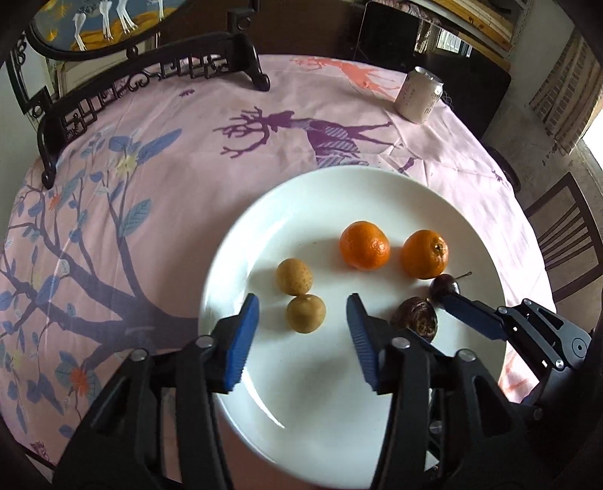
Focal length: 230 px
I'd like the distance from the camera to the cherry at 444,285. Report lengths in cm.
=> 15.6 cm
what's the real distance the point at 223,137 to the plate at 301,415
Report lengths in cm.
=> 26.6 cm
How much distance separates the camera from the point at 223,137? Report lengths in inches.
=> 9.0 in
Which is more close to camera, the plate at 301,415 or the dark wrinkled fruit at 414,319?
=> the plate
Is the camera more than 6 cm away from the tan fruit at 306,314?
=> yep
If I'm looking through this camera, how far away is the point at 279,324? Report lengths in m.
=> 0.149 m
